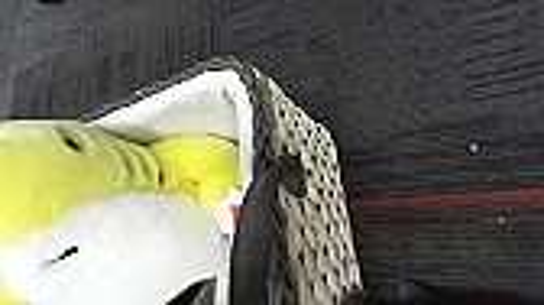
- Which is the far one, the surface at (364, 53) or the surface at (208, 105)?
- The surface at (364, 53).
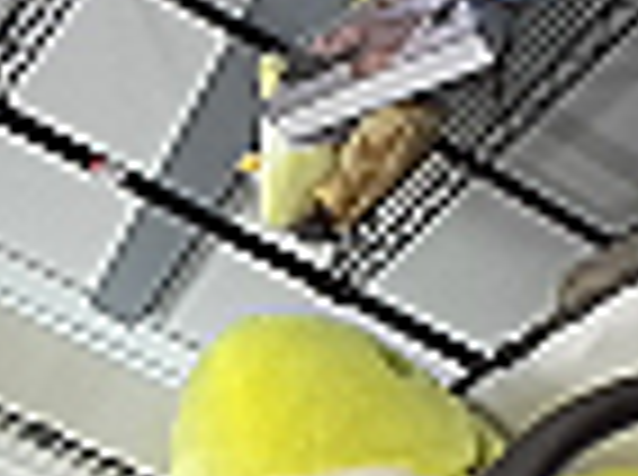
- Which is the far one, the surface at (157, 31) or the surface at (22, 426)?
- The surface at (22, 426).
